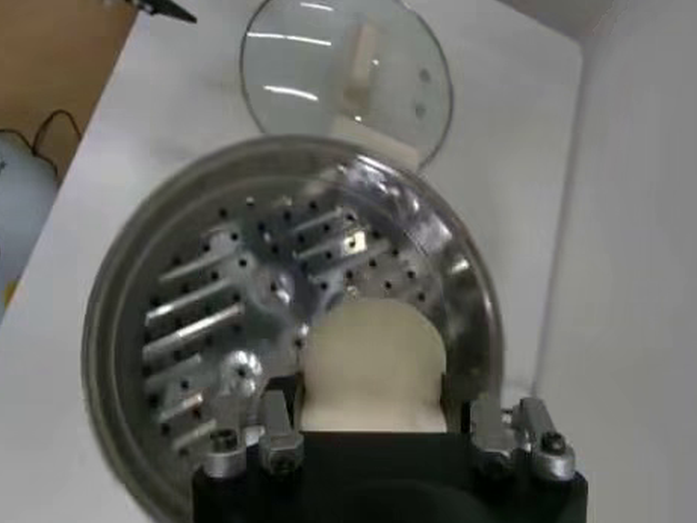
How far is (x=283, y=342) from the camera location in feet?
1.32

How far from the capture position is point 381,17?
67.5 centimetres

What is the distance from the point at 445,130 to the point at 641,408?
0.39 m

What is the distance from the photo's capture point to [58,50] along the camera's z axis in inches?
52.54

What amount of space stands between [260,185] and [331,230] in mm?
71

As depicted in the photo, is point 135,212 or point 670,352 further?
point 670,352

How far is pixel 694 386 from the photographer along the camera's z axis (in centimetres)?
43.5

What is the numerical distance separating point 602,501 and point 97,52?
150.9 centimetres

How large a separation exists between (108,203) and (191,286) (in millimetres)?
212

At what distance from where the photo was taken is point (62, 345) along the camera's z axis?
0.49m

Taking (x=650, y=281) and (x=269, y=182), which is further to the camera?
(x=650, y=281)

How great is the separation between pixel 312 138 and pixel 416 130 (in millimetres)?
296

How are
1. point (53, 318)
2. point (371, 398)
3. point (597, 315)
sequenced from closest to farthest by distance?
point (371, 398)
point (53, 318)
point (597, 315)

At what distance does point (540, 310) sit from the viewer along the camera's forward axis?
639 mm

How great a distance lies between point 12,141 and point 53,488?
35.53 inches

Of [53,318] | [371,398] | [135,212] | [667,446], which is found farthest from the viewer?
[53,318]

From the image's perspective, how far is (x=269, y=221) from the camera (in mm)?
425

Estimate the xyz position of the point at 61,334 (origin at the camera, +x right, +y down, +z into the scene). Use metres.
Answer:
(-0.287, 0.073, 0.495)

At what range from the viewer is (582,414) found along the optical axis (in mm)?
549

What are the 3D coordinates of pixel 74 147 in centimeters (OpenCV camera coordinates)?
(-70.6, -29.3, 129.0)

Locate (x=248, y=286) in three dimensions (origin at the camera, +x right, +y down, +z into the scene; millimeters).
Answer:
(-81, 20, 406)

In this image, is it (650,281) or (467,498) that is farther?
(650,281)

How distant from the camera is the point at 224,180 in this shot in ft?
1.29
